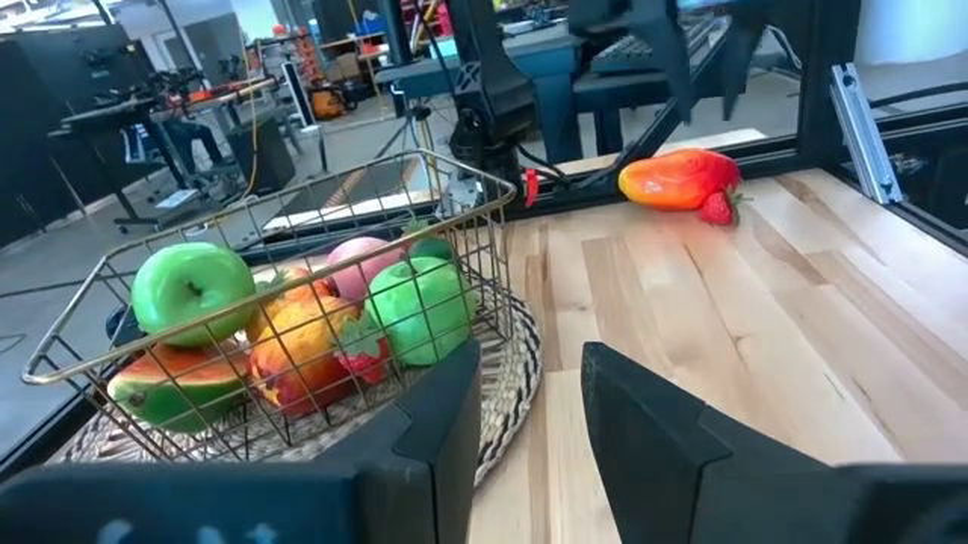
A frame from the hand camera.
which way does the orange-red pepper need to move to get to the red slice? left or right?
Left.

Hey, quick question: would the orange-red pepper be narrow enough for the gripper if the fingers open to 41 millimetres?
No.

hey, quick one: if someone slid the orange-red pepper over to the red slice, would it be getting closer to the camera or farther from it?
Closer.

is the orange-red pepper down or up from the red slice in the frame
Up.

